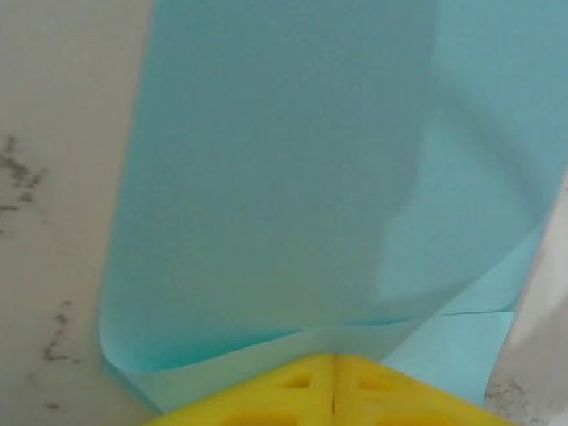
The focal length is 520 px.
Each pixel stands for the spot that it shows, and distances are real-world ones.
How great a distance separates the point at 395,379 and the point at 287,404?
0.018 meters

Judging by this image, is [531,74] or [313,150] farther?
[531,74]

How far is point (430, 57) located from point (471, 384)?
83 millimetres

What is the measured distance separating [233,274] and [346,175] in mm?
23

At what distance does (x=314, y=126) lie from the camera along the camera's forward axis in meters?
0.073

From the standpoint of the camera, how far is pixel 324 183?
7.7cm

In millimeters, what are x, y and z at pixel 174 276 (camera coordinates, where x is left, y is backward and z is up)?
(14, -68, -8)

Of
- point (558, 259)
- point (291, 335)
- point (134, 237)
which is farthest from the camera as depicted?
point (558, 259)

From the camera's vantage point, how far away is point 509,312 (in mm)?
123

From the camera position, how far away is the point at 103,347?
0.066 m

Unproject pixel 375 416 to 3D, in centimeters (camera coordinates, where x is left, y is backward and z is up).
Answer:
(-1.2, -6.7, -2.7)

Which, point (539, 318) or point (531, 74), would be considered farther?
point (539, 318)

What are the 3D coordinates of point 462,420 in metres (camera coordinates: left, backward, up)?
(-0.023, -0.065, -0.027)

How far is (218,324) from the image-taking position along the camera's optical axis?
75mm

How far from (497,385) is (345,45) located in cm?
10.5

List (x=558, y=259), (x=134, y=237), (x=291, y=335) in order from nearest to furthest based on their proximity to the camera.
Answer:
1. (x=134, y=237)
2. (x=291, y=335)
3. (x=558, y=259)

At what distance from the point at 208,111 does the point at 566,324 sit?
0.436 feet

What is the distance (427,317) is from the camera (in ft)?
0.338

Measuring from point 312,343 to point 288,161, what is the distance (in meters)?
0.033

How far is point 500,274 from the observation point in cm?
11.4

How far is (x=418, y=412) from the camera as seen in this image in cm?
6.8

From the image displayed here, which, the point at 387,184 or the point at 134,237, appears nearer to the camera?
the point at 134,237

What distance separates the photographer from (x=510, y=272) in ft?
0.382
